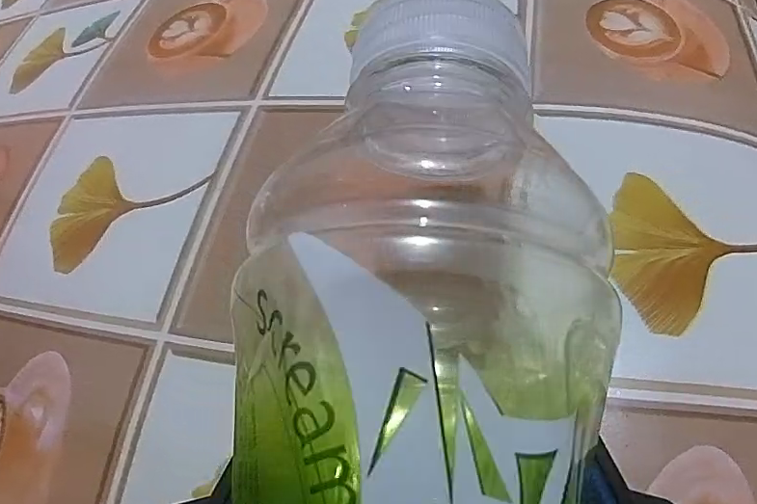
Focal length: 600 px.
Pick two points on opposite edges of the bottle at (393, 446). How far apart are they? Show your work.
True span ≈ 5.8 cm
Edges: (234, 444), (589, 449)
Span in pixels = √((589 − 234)² + (449 − 444)²) = 355 px
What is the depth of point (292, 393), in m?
0.085
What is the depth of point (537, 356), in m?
0.090
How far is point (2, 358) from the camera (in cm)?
17.4
